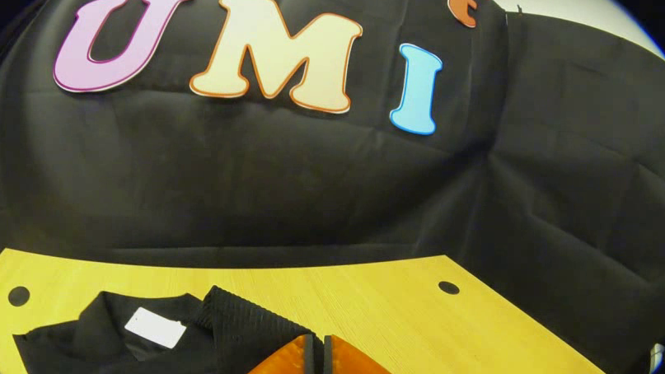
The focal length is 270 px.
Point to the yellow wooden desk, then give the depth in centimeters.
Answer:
[421, 325], 35.6 centimeters

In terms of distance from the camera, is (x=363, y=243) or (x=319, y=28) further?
(x=363, y=243)

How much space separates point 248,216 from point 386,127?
376 mm

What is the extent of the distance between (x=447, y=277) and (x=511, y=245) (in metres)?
0.286

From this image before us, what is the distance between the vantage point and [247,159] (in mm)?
468

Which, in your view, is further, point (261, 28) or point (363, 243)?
point (363, 243)

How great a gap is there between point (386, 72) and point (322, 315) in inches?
22.51

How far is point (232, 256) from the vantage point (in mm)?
508

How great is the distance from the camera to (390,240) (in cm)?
68.7

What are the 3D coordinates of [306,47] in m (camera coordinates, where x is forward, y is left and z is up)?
(0.459, 0.048, 0.325)

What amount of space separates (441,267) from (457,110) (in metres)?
0.484

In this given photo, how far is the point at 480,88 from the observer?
659mm

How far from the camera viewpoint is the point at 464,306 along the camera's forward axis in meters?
0.422

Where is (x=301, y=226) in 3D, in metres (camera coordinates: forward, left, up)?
(0.564, 0.069, -0.099)

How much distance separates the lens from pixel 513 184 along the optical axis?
2.108 feet

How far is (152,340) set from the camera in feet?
0.672

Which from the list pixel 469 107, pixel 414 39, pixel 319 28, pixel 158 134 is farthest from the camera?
pixel 469 107

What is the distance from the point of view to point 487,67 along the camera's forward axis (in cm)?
64.0
